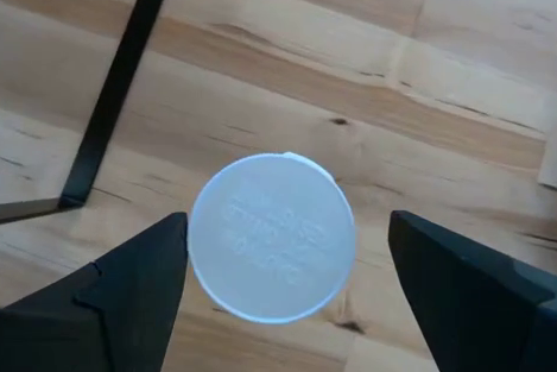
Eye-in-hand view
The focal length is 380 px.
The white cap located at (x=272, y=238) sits 9.7 centimeters from the camera.
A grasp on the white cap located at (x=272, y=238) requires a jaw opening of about 4.2 centimeters.
